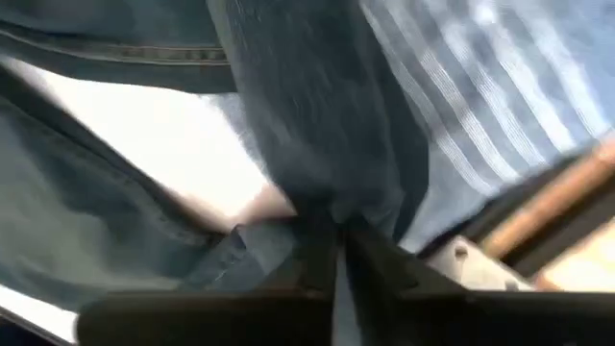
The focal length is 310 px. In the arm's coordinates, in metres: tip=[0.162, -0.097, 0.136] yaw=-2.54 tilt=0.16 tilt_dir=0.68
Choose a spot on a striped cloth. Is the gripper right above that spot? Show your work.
Striped cloth: at (503, 63)
Going straight down, the gripper lands at: (351, 146)
Offset right in the picture ≈ 0.079 m
Offset up in the picture ≈ 0.052 m
Picture right, in the arm's axes = (cos(yaw), sin(yaw)) = (cos(-2.54), sin(-2.54)) = (-0.824, -0.566)
Picture up, in the arm's axes = (-sin(yaw), cos(yaw)) = (0.566, -0.824)
Move = offset right * picture right + offset up * picture up = 0.079 * (-0.824, -0.566) + 0.052 * (0.566, -0.824) = (-0.036, -0.088) m
Target = tip + move = (0.162, -0.097) + (-0.036, -0.088) = (0.126, -0.185) m
Length of the move = sqrt((-0.036)^2 + (-0.088)^2) = 0.095 m
Lined up (within 0.02 m)? 0.095 >= 0.02, so no
